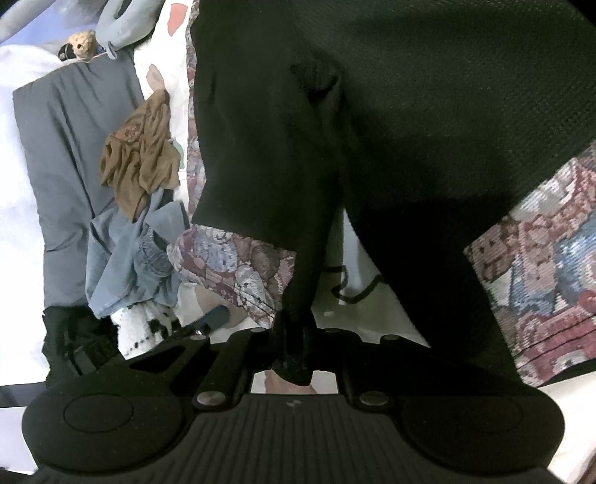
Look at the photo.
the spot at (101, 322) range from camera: 23.7 inches
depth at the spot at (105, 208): 23.5 inches
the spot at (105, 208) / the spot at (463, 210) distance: 29.9 inches
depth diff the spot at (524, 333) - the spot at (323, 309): -4.3 inches
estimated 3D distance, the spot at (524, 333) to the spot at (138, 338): 26.4 inches
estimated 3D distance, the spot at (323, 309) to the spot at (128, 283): 20.8 inches
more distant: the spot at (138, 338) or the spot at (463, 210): The spot at (138, 338)
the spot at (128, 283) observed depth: 21.3 inches
